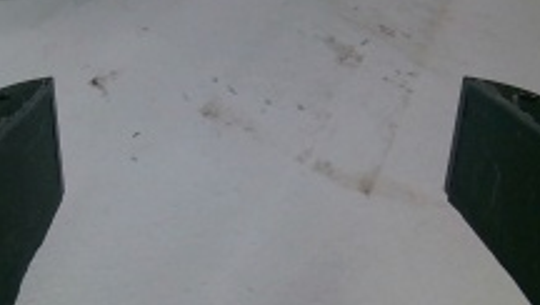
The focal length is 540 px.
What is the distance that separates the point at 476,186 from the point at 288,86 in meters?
0.14

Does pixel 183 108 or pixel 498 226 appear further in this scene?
pixel 183 108

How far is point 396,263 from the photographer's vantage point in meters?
0.20

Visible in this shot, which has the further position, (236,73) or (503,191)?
(236,73)

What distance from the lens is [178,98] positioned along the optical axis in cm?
22.7

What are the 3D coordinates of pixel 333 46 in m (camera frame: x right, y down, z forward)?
(0.030, -0.052, 0.264)

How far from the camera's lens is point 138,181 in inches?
7.88

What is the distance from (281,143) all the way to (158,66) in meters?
0.07

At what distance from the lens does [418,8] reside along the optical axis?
29.2 centimetres

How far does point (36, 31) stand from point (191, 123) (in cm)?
8.9

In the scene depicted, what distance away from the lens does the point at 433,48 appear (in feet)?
0.90

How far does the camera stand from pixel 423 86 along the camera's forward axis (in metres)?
0.26

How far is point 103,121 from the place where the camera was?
0.21 meters

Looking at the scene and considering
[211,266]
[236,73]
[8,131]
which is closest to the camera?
[8,131]

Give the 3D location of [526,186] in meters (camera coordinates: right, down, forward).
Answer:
(0.040, 0.005, 0.091)

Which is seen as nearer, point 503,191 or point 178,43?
point 503,191

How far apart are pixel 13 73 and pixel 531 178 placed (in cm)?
20.3

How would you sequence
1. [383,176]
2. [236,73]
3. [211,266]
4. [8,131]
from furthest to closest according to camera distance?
[236,73]
[383,176]
[211,266]
[8,131]

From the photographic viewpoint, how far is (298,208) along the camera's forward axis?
0.20 m

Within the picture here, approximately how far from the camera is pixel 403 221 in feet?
0.69

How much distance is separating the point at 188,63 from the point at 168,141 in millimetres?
45

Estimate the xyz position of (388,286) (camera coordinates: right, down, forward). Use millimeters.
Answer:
(39, 45, 193)
